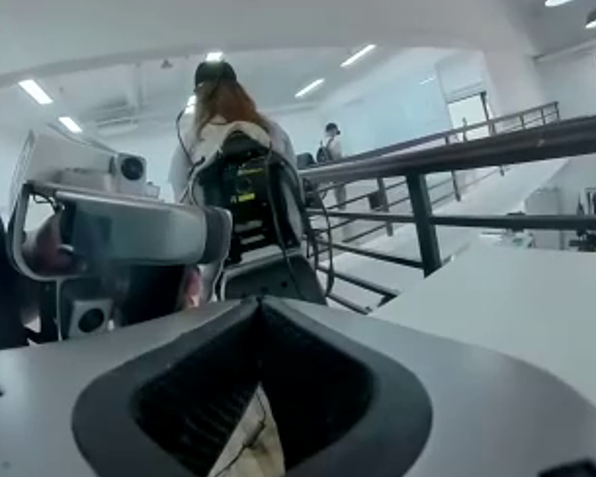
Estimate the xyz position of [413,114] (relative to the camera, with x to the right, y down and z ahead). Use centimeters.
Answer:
(241.4, -241.5, 553.1)

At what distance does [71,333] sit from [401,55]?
22.347 ft

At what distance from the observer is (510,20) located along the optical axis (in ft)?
14.558

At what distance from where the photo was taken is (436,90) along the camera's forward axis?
528.6 centimetres

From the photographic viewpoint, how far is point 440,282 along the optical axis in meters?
0.678

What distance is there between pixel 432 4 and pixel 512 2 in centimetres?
320.5

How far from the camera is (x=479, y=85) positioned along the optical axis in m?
4.897

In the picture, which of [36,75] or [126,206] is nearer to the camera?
[126,206]

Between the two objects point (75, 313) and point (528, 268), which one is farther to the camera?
point (528, 268)

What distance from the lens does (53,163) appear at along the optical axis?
149 mm

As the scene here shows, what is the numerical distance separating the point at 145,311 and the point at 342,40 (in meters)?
3.560

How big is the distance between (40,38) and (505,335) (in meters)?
3.185

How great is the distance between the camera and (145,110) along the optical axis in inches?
227.45

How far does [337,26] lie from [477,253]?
3.130 m

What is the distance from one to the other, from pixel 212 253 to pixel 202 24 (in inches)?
113.84

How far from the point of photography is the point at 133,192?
0.195 metres

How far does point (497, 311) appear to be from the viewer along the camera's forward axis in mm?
512

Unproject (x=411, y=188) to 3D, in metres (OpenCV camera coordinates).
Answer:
(0.443, -0.180, 1.122)

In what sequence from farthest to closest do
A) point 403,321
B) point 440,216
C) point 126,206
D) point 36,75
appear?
point 36,75 > point 440,216 > point 403,321 > point 126,206

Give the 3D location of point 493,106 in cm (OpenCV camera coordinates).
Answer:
(381.0, -228.4, 480.7)

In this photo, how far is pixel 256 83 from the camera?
17.812ft

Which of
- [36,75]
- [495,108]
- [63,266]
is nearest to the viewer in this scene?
[63,266]

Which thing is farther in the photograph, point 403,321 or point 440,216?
point 440,216
